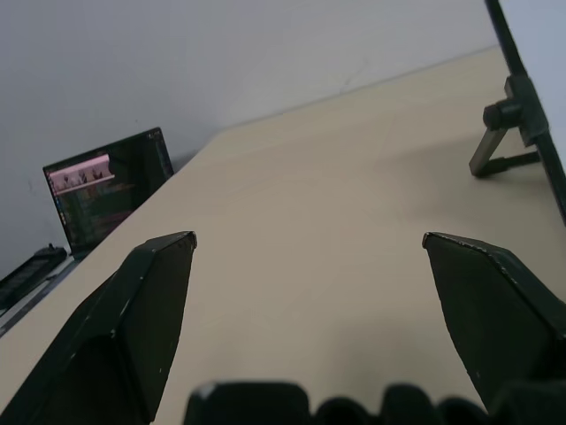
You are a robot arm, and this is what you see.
distance from camera to pixel [131, 308]? Measure in centimetres.
~6.3 cm.

How far is pixel [556, 308] from me, looking through this camera? Measure in centimetres.
~6.3 cm.

I'd like the distance from the camera to pixel [91, 181]. Measure in centimetres.
~71.7 cm.

how much farther is pixel [8, 303] compared to pixel [164, 305]
Measure in centimetres.
~48.5 cm.

